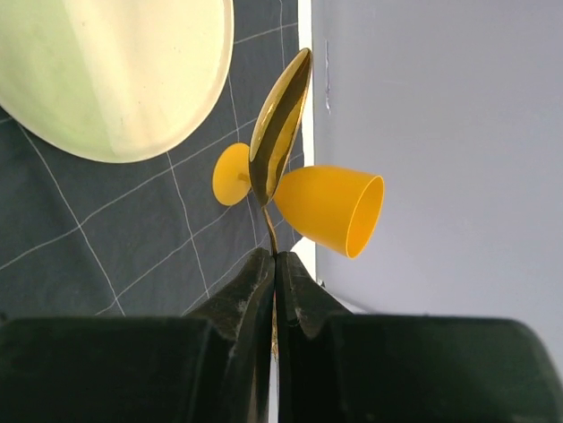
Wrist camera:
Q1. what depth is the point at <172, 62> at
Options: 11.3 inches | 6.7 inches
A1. 11.3 inches

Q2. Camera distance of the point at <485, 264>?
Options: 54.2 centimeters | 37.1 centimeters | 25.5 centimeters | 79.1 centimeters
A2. 54.2 centimeters

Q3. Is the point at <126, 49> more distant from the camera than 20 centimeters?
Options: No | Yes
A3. Yes

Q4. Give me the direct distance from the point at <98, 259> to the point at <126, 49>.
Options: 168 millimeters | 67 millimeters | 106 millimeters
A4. 168 millimeters

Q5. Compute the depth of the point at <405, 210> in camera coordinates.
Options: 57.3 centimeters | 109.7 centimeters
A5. 57.3 centimeters

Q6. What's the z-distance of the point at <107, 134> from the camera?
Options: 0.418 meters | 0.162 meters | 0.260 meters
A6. 0.260 meters

